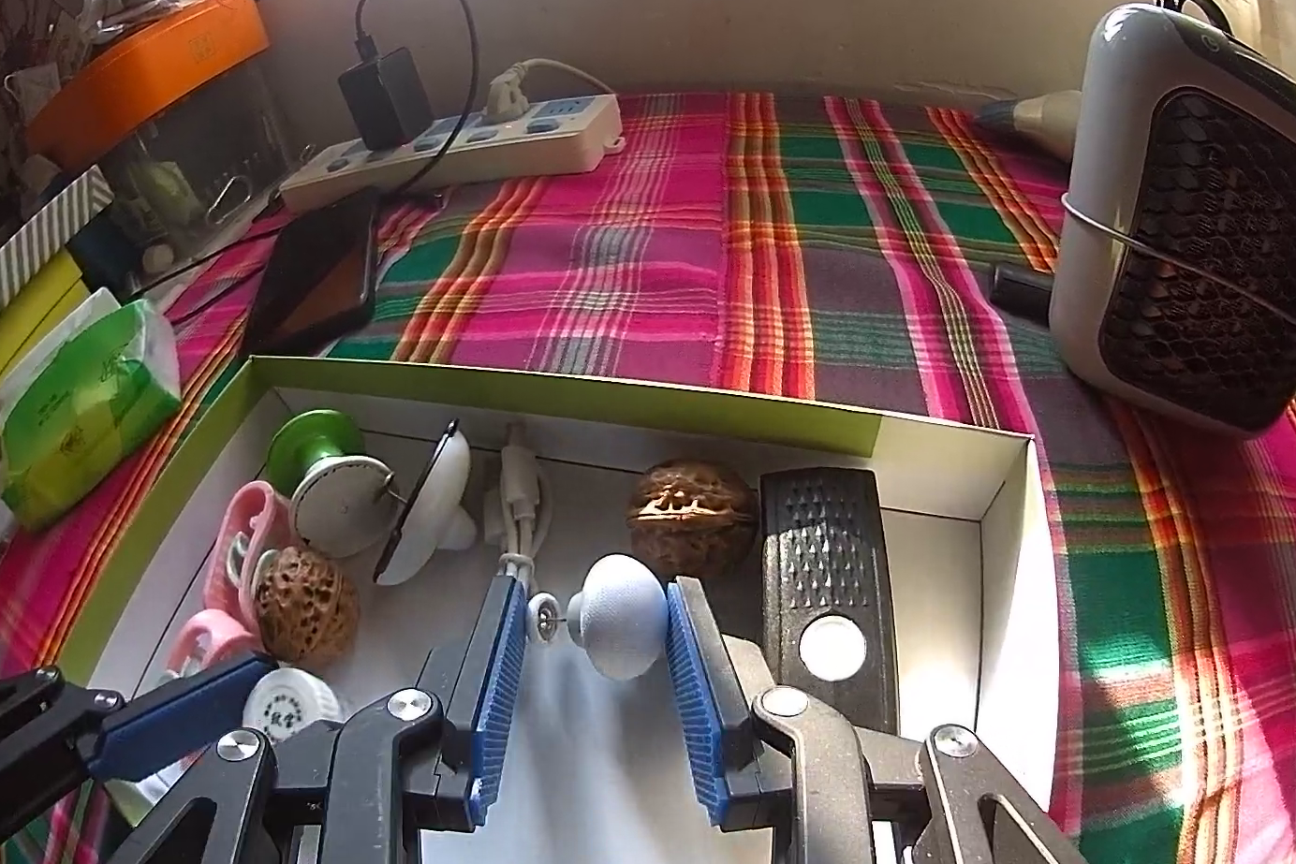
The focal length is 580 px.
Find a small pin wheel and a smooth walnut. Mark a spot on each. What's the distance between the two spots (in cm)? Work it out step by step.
Small pin wheel: at (622, 615), depth ~ 10.7 cm
Smooth walnut: at (692, 519), depth ~ 12.0 cm
Difference in the image plane ~ 2.3 cm
Depth difference = 12.0 - 10.7 = 1.3 cm
Straight-line distance = sqrt(difference in the image plane**2 + depth difference**2) = sqrt(2.3**2 + 1.3**2) = 2.6 cm
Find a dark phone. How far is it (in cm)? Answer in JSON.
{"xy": [317, 276], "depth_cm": 26.8}
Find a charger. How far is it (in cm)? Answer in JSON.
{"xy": [387, 99], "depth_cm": 31.2}
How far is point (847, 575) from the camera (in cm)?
10.6
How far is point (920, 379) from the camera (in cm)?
16.2
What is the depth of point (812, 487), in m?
0.120
